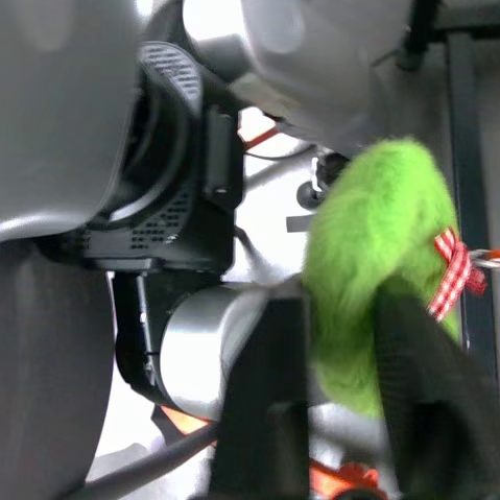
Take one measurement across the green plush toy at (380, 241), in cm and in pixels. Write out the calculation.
Physical size ~ 6.4 cm
Edge pixels: (319, 379), (423, 147)
Size in the image = sqrt((423 - 319)**2 + (379 - 147)**2) = 254 px
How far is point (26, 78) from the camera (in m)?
0.09
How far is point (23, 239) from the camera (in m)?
0.15
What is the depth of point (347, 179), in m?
0.10
